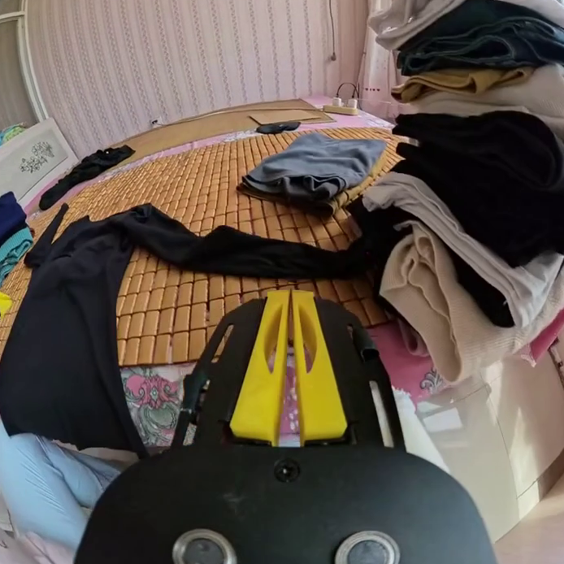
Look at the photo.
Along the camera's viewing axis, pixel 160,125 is 1310 millimetres out.
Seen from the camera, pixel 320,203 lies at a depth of 343 millimetres.
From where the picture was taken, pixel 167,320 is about 258 millimetres away.
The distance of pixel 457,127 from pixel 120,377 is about 425 millimetres.
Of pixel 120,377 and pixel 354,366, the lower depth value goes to pixel 354,366.
